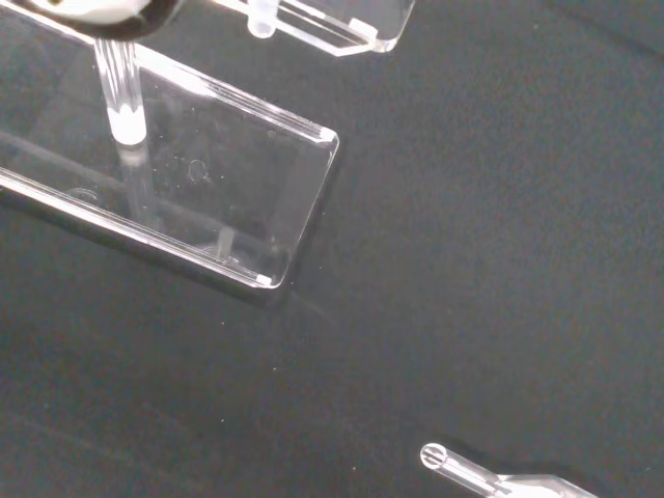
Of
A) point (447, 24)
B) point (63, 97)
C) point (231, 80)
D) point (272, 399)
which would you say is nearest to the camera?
point (272, 399)

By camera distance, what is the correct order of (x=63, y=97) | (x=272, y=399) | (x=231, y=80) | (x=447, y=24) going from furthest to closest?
(x=447, y=24)
(x=231, y=80)
(x=63, y=97)
(x=272, y=399)

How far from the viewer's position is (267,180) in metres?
0.336

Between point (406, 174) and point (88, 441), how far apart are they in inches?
8.23

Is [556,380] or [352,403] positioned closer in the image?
[352,403]

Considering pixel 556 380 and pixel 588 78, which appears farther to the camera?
pixel 588 78

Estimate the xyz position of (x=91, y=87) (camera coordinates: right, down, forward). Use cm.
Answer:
(-12.6, -8.4, 33.2)

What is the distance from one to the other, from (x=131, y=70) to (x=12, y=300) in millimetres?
118

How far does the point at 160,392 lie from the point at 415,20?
0.869 feet

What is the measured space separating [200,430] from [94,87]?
7.21 inches

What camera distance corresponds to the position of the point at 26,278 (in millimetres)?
296

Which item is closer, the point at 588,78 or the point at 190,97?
the point at 190,97

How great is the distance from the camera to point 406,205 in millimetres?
351

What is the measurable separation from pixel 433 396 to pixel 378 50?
0.211 metres

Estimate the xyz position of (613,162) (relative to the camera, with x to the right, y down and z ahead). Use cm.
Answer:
(17.0, -5.4, 39.1)

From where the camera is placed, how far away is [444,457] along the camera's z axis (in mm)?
309

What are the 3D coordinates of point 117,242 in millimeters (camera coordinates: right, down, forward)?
(-106, -4, 310)

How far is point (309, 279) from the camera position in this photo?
0.325 metres

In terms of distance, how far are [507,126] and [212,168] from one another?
178mm

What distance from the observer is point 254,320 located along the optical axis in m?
0.312

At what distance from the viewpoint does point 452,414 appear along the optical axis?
319 millimetres

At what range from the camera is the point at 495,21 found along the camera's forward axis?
0.407 metres

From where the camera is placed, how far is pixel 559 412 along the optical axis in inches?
13.04
